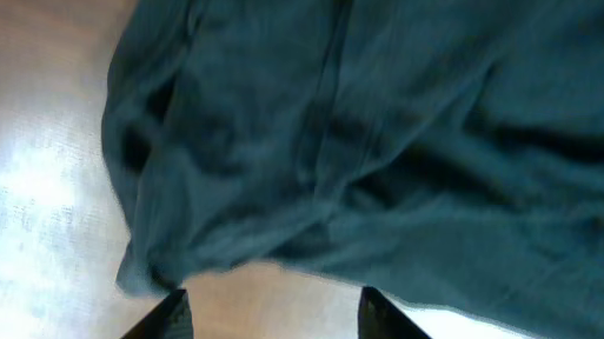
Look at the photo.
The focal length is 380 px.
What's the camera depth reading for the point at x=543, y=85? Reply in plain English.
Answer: Roughly 190 mm.
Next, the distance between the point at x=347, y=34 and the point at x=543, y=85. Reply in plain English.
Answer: Straight line: 98 mm.
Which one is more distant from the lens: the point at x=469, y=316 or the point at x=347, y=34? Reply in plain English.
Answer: It would be the point at x=469, y=316.
